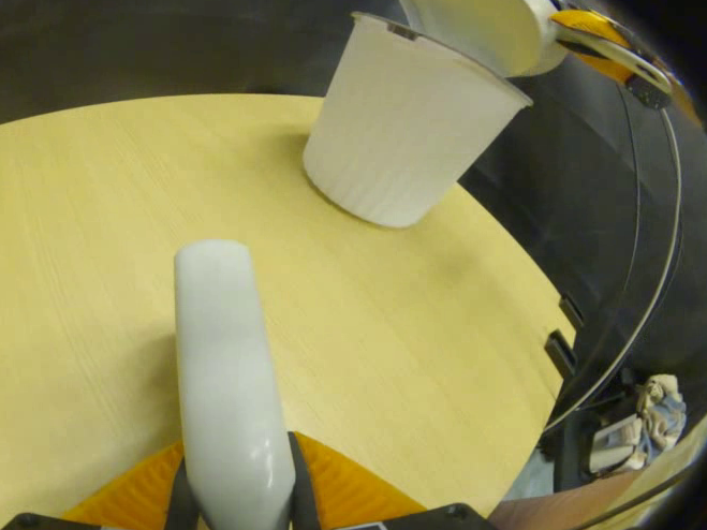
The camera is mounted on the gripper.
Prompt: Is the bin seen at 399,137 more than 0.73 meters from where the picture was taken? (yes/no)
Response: no

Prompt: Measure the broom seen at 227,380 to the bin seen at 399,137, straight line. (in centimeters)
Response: 29.6 centimeters

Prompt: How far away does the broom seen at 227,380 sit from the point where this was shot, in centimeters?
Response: 11.2 centimeters

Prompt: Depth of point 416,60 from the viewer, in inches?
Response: 9.7 inches

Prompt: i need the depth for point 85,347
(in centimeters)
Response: 17.5 centimeters

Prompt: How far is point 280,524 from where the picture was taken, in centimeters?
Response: 8.7 centimeters

